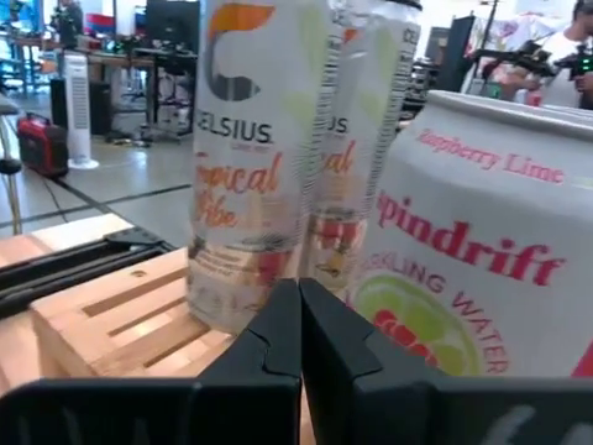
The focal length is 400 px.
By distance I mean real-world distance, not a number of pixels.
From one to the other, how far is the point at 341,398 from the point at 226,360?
0.022 metres

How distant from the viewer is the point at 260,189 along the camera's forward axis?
163mm

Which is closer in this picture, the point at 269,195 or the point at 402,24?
the point at 269,195

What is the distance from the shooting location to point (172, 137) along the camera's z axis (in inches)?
188.95

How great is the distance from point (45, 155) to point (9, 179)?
7.651 ft

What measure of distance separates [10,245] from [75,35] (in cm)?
478.9

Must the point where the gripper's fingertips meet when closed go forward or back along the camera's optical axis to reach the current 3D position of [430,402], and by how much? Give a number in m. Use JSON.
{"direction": "back", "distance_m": 0.069}

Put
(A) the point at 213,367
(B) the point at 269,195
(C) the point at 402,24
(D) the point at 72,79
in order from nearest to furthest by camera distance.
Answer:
1. (A) the point at 213,367
2. (B) the point at 269,195
3. (C) the point at 402,24
4. (D) the point at 72,79

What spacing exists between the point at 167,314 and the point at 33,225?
262.0 centimetres

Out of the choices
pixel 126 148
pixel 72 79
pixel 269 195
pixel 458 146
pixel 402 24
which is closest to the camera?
pixel 458 146

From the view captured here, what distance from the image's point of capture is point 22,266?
468mm

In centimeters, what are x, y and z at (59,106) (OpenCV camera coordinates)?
(-215.8, -105.6, 344.6)

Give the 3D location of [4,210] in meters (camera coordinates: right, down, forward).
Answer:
(-1.960, -0.080, 2.497)

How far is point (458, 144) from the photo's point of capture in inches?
4.16

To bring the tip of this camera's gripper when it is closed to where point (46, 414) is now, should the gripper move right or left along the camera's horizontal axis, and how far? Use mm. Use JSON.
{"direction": "left", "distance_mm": 23}

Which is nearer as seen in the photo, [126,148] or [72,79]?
[72,79]

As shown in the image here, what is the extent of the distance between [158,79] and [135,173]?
69.41 inches

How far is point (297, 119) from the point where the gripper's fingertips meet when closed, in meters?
0.074

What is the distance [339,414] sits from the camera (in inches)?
2.78

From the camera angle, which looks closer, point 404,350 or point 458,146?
point 404,350

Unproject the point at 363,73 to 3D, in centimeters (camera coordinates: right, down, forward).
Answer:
(3.1, -7.0, 19.0)

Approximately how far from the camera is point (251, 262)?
177 millimetres

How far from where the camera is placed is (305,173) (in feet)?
0.559

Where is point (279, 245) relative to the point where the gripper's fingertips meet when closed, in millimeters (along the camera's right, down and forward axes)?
(-9, -9, 70)

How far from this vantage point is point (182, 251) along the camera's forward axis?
0.260 metres

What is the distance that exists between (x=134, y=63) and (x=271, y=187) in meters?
4.929

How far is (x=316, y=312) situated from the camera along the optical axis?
3.29 inches
